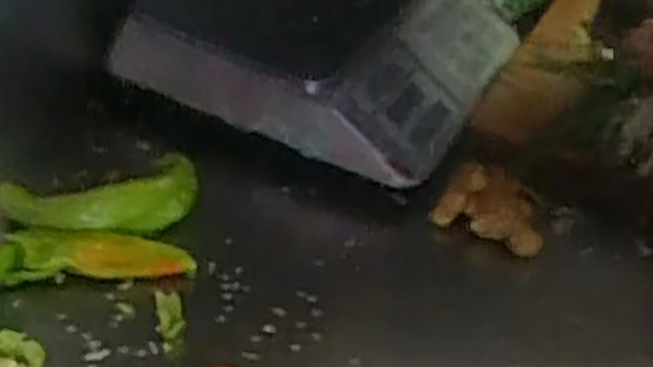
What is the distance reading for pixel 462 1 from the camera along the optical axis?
100.2 cm

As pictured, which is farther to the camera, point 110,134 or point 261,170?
point 110,134

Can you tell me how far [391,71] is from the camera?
2.981 feet

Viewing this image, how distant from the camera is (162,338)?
0.700 m

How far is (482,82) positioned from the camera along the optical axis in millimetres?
1066

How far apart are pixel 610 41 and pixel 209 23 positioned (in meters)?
0.475

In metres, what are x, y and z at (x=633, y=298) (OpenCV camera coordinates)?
(0.294, 0.110, 0.876)

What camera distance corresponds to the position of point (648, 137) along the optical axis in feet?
2.925

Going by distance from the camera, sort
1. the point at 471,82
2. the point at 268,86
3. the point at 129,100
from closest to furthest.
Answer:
the point at 268,86, the point at 129,100, the point at 471,82

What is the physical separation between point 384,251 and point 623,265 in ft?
0.756

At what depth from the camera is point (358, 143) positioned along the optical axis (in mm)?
883

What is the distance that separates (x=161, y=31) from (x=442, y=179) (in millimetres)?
314

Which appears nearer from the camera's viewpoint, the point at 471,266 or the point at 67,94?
the point at 471,266

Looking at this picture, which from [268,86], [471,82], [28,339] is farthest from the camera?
[471,82]

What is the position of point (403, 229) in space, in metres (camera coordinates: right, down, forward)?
(0.071, 0.043, 0.838)

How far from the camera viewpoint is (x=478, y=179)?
866 millimetres

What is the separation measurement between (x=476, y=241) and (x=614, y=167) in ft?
0.543

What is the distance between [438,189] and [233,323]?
0.241 m

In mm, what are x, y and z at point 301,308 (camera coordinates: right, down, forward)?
(-22, 108, 776)

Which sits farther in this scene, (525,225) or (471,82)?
(471,82)

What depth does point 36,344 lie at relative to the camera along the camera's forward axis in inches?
25.43

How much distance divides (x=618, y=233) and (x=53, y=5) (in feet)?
1.999

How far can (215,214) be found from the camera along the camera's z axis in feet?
2.942
